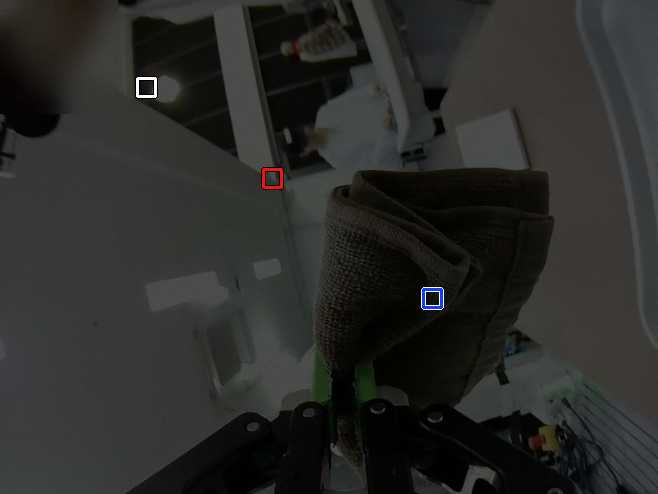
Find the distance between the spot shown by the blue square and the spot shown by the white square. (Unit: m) 6.80 meters
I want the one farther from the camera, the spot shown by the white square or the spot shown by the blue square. The spot shown by the white square
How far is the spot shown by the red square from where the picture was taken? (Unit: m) 5.66 meters
